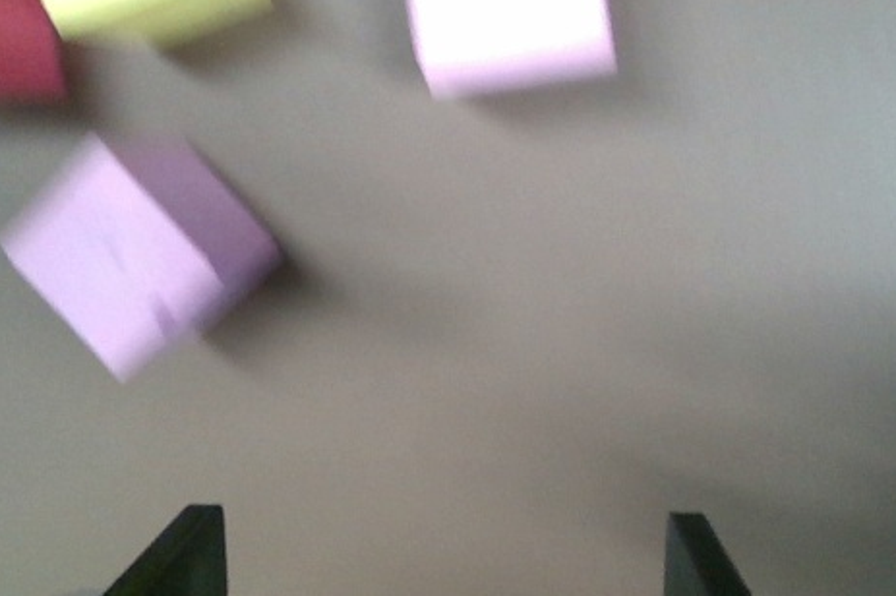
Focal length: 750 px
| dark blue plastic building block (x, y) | no dark blue plastic building block in view |
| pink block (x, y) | 136,252 |
